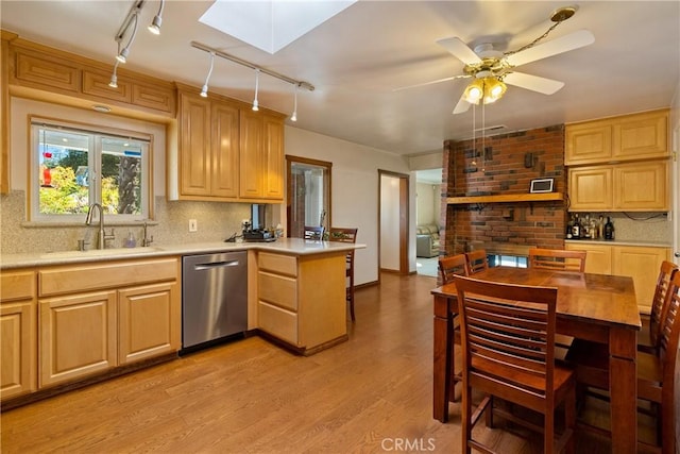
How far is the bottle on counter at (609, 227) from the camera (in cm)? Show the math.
Edge pixels: (609, 216), (608, 240)
Real size ≈ 30.5 cm
Size in the image = √((609 - 608)² + (240 - 216)²) = 24 px
Focal length ≈ 320 px
Depth = focal length · real size / size in the image = 320 · 30.5 / 24 = 406.7 cm
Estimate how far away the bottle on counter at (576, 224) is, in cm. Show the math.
Edge pixels: (575, 213), (575, 239)
Real size ≈ 34.0 cm
Size in the image = 239 - 213 = 26 px
Depth = focal length · real size / size in the image = 320 · 34.0 / 26 = 418.5 cm
